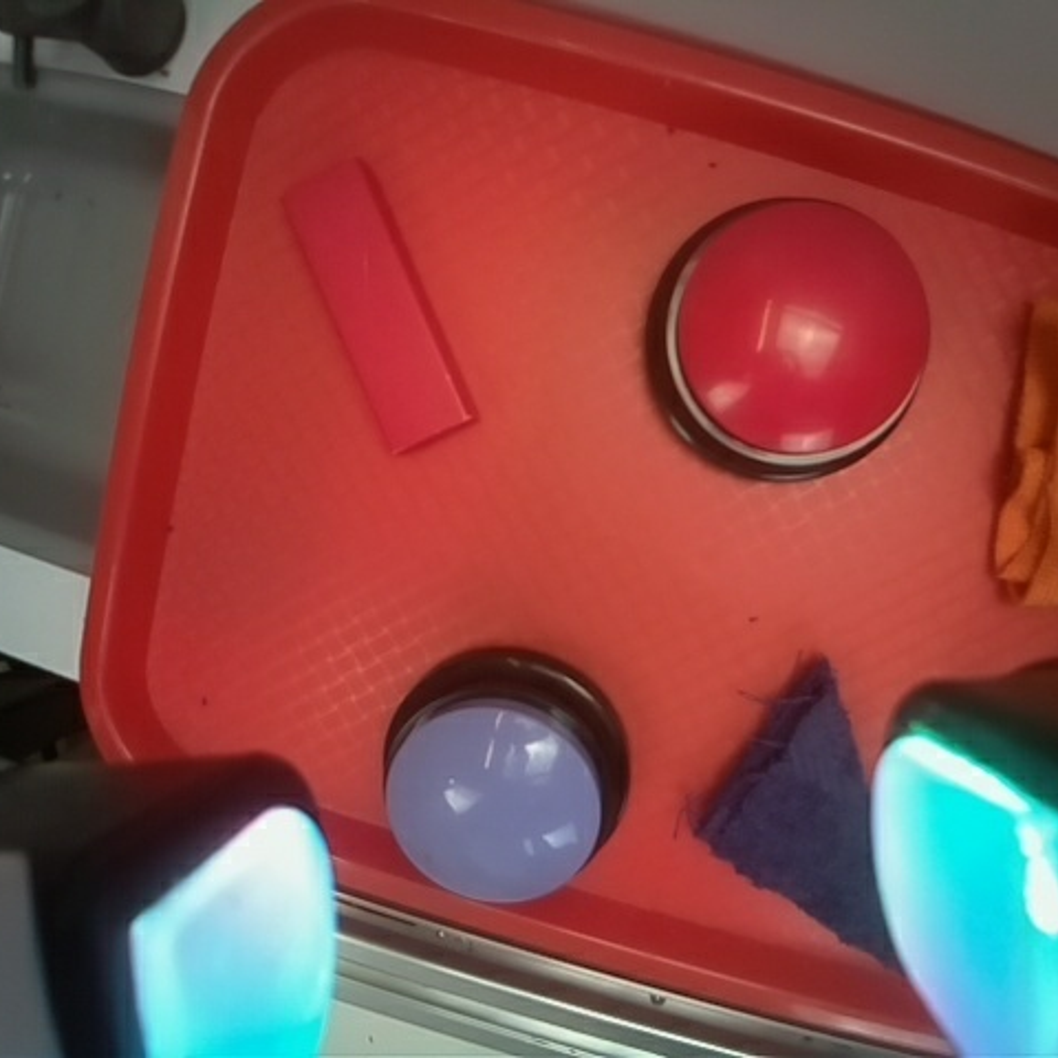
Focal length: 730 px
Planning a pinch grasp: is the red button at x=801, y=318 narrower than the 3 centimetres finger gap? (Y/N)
N.
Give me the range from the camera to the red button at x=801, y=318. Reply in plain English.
The z-distance from the camera to the red button at x=801, y=318 is 19.2 centimetres.
